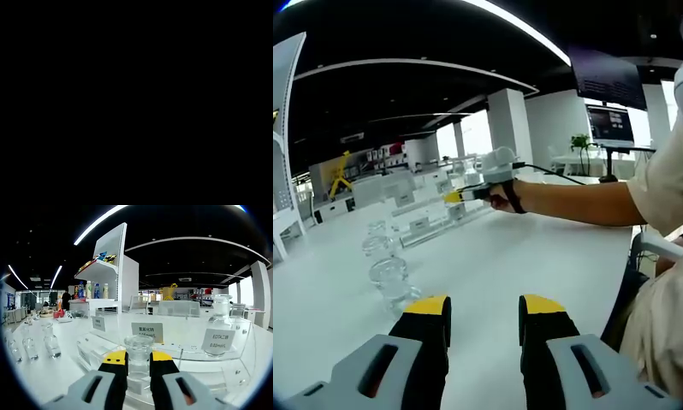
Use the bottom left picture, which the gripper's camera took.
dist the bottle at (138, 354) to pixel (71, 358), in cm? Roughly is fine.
21
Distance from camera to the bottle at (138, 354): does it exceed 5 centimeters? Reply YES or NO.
YES.
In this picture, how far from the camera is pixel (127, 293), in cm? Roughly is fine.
309
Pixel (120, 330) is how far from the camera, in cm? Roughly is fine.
15
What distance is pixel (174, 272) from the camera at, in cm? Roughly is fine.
443
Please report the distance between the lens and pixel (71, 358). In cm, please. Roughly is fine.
16
